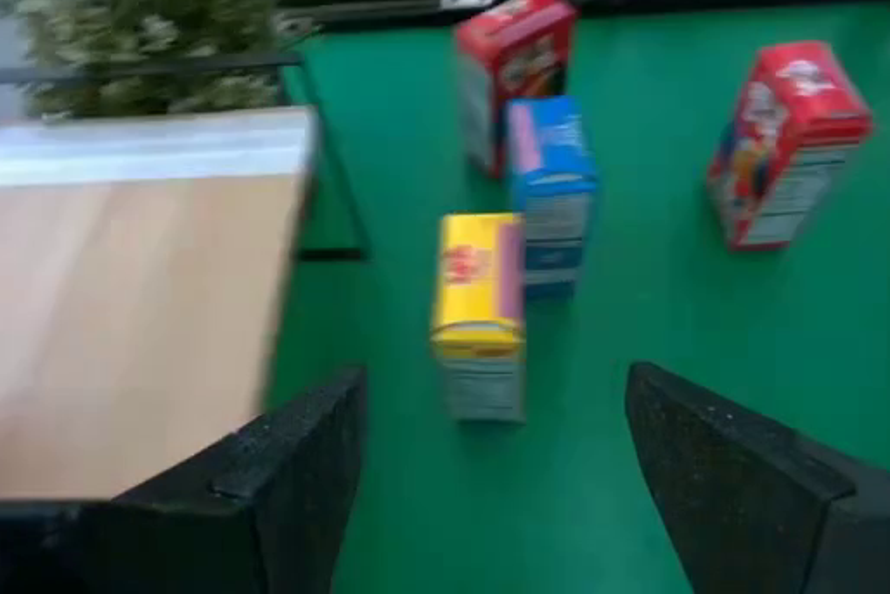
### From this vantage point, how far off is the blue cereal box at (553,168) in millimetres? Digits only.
301

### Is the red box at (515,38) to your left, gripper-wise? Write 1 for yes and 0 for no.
0

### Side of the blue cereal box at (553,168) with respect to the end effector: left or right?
right

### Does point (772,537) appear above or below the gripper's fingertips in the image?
below

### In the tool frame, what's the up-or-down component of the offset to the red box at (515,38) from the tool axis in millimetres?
up: 84

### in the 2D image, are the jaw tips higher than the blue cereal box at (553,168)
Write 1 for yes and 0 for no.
0

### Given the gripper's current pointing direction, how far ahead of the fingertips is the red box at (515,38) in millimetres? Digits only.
305

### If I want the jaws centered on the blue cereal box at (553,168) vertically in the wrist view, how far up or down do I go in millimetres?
up: 13

